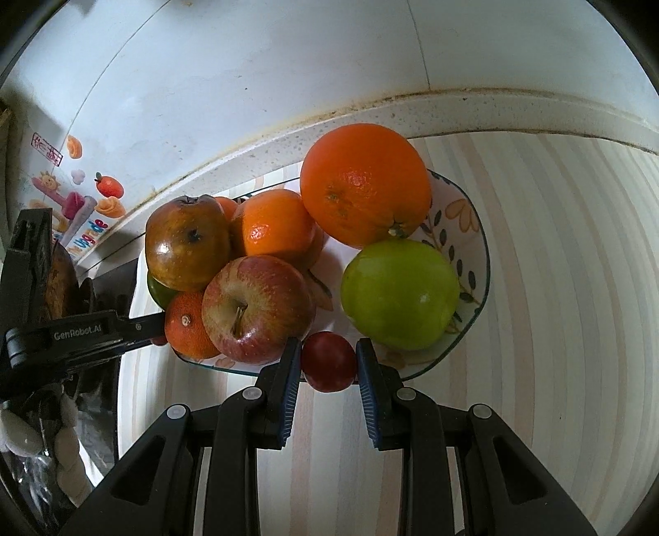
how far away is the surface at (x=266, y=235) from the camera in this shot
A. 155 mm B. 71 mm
A
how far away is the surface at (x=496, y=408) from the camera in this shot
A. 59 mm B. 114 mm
B
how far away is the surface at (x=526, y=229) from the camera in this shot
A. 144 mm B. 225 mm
A
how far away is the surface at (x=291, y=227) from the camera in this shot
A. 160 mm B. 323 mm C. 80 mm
A
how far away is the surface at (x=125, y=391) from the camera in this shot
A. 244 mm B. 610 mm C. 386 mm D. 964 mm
A
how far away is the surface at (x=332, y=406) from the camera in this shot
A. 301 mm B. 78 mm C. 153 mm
C
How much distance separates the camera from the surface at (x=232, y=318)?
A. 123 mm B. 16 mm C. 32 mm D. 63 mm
A
